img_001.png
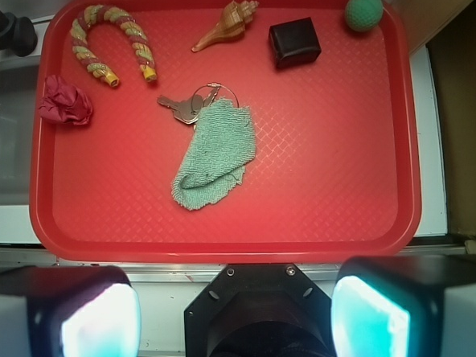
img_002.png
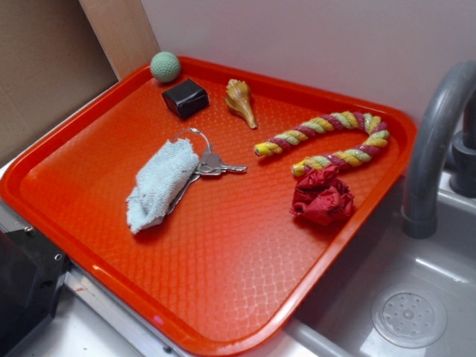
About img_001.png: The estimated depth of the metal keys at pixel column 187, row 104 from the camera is 30 cm.
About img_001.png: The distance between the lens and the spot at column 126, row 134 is 30 cm.
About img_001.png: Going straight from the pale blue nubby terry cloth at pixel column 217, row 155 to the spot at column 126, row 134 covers 11 cm.
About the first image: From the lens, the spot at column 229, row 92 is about 31 cm away.
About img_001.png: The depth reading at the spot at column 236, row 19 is 30 cm.
